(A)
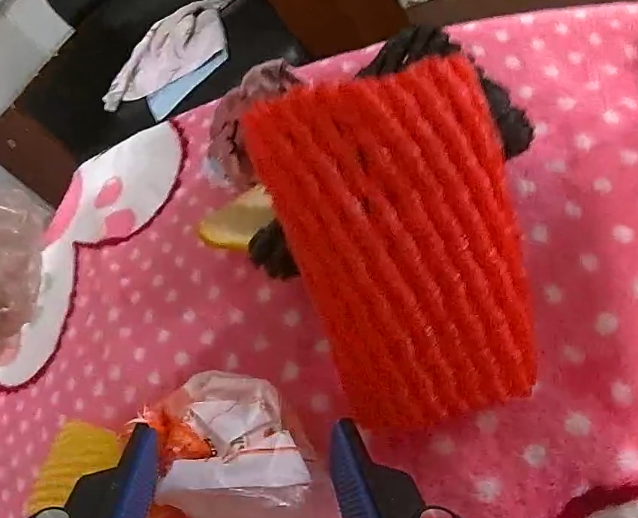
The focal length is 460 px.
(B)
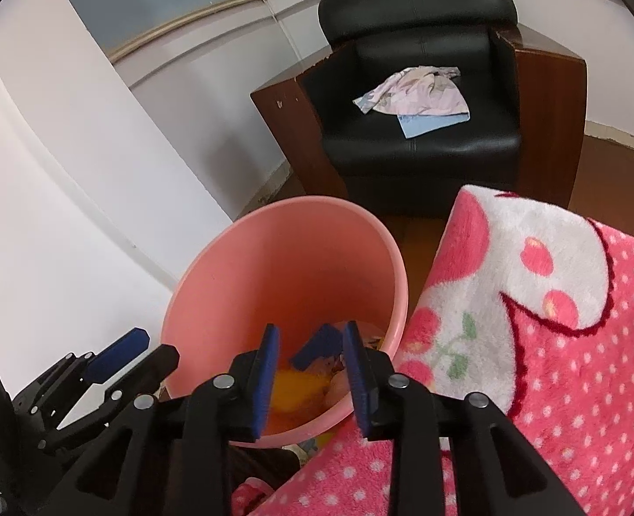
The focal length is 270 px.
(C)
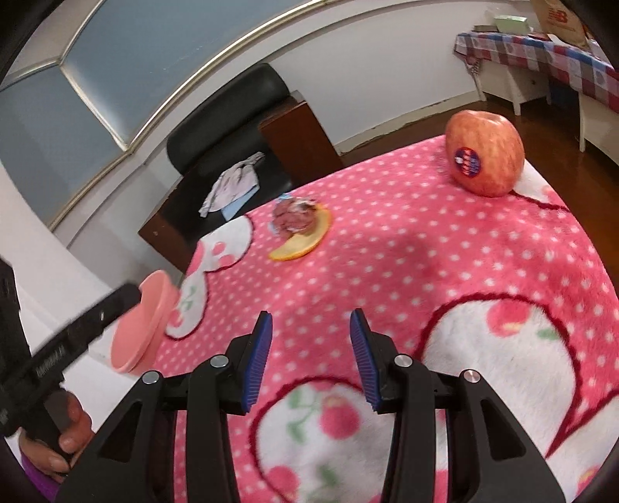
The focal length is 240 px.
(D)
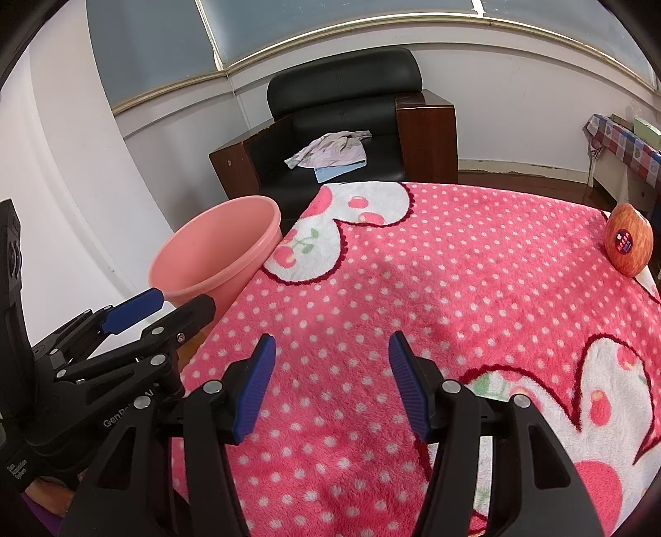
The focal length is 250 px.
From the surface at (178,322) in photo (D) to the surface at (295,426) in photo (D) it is 10.9cm.
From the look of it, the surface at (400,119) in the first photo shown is 10.3cm from the camera.
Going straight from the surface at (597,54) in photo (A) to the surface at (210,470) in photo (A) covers 22.1cm.
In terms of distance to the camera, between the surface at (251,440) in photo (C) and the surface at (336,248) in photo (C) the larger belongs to the surface at (336,248) in photo (C).
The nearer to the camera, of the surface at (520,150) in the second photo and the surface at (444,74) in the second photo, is the surface at (520,150) in the second photo.
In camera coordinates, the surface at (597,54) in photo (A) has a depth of 16.4cm.
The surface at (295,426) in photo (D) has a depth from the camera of 15.8cm.
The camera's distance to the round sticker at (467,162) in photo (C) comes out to 15.4cm.
